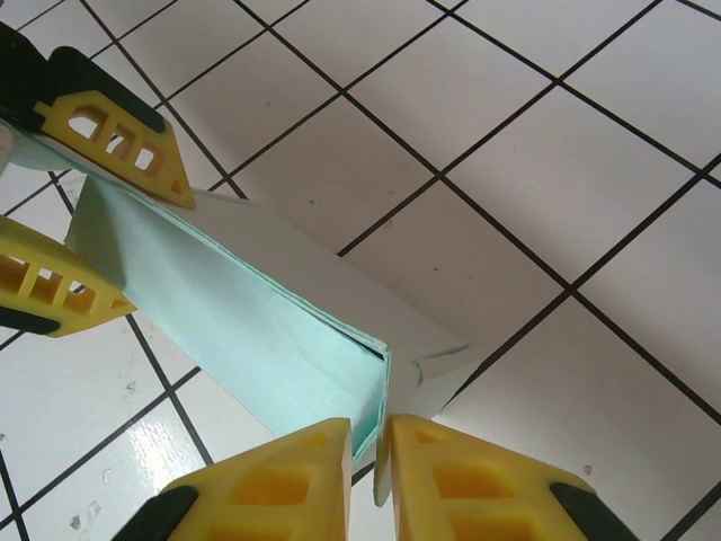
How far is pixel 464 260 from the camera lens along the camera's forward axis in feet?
0.81

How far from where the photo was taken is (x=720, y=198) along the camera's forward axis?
0.23 m

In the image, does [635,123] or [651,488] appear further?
[635,123]

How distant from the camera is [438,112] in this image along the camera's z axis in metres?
0.29

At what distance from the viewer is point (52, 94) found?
0.13 metres

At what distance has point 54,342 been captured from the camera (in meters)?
0.27

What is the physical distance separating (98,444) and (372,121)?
25.3cm

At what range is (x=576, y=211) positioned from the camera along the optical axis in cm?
24.5

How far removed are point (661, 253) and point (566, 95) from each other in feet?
0.38

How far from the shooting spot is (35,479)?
0.788 feet

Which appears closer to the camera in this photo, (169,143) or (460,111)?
(169,143)

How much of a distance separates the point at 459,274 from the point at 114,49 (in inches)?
13.94

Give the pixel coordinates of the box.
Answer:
(249, 317)

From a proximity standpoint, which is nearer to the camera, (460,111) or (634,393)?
(634,393)

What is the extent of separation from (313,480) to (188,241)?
0.349ft

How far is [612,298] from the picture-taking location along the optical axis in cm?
22.4

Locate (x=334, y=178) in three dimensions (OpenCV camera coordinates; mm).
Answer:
(-17, -61, 284)

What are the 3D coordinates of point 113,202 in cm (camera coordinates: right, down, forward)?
(-9.2, -2.7, 16.4)
